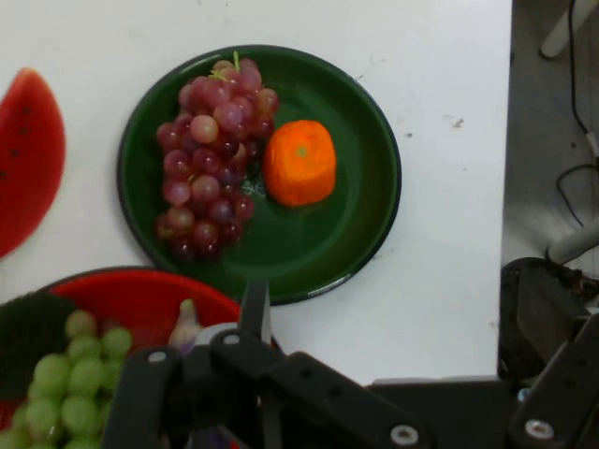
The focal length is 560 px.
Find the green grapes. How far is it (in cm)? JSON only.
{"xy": [80, 369], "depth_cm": 34.6}
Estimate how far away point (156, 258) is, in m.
0.412
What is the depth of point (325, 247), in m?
0.455
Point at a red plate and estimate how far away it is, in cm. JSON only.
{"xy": [140, 294], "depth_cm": 40.8}
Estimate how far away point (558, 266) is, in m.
0.917
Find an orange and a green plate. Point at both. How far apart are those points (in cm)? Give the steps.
Orange: pixel (300, 162), depth ≈ 42.8 cm
Green plate: pixel (364, 234), depth ≈ 44.7 cm
Offset across the image ≈ 7.5 cm
Depth offset = 44.7 − 42.8 = 1.9 cm
Total distance = √(offset across the image² + depth offset²) = √(7.5² + 1.9²) = 7.7 cm
